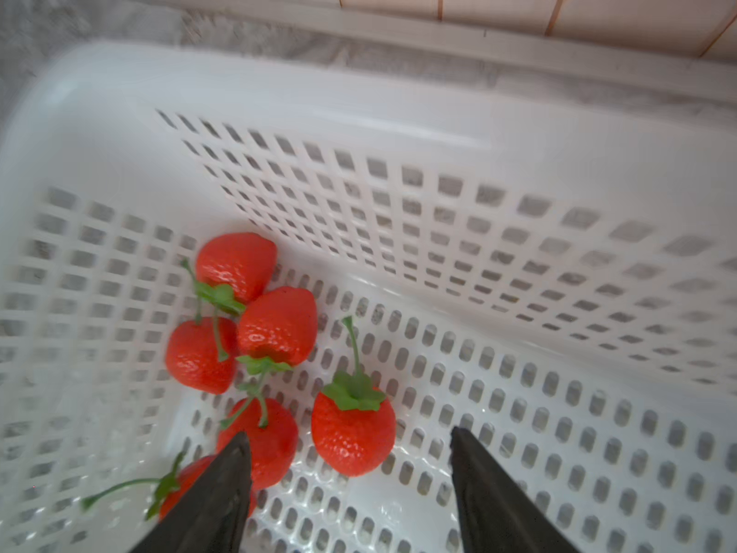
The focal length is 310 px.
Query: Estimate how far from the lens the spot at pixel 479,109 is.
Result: 7.4 centimetres
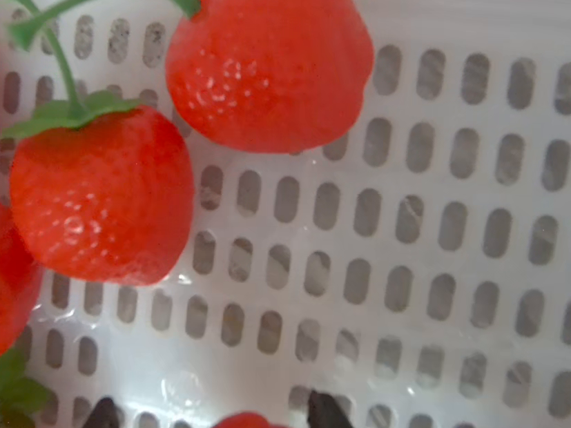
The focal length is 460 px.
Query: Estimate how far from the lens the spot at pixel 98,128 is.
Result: 8.7 centimetres
